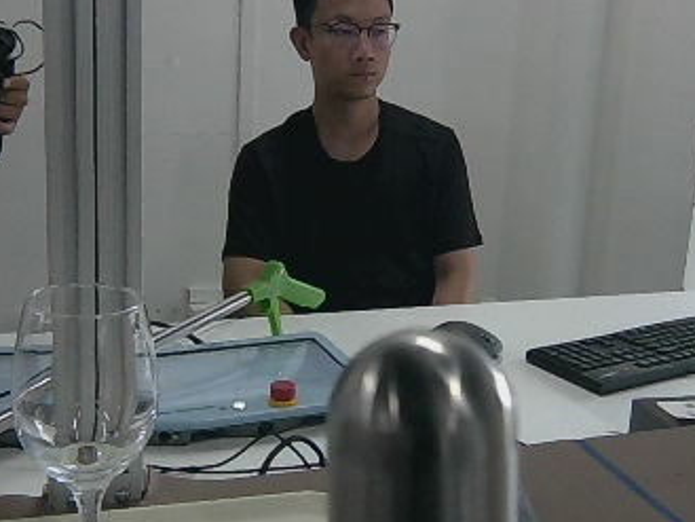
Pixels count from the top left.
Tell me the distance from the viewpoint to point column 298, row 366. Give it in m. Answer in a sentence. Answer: It's about 1.209 m away.
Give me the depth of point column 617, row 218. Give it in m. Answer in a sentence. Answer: The depth is 2.600 m.
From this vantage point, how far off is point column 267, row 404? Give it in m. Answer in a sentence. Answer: The camera is 1.095 m from point column 267, row 404.
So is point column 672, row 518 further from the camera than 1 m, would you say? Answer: no
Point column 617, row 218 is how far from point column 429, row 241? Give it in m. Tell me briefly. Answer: roughly 0.937 m
